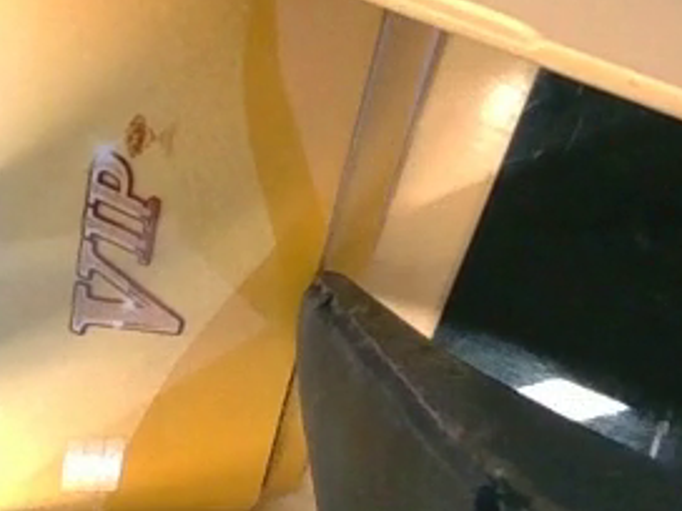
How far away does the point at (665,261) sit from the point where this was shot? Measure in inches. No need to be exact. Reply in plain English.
Looks like 6 inches.
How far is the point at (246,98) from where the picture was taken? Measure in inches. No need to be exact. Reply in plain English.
Somewhere near 5 inches.
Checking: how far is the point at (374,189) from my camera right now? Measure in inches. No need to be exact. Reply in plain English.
I'd estimate 6 inches.
